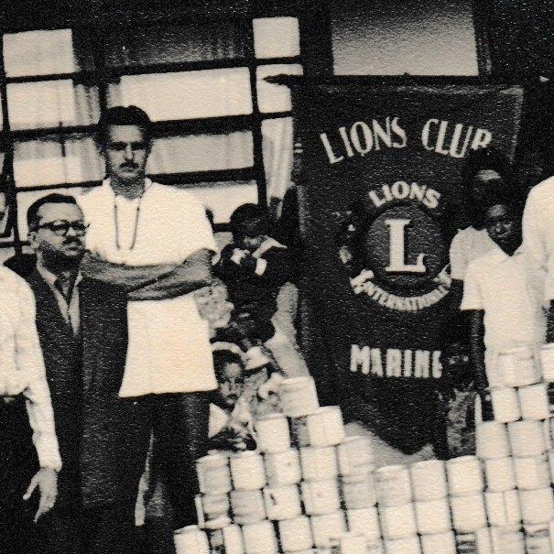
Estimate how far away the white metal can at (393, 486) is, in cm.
594.1
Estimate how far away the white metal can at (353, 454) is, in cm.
602.5
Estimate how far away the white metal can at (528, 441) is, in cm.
598.0
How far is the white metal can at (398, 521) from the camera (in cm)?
594.9
